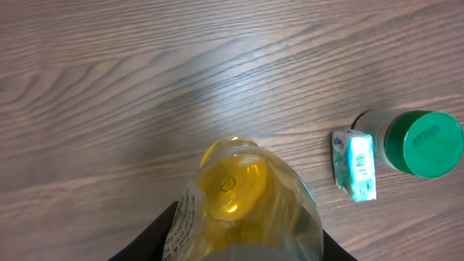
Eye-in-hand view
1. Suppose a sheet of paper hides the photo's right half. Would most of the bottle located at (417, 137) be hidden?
yes
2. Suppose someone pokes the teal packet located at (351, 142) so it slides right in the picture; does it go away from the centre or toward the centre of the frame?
away from the centre
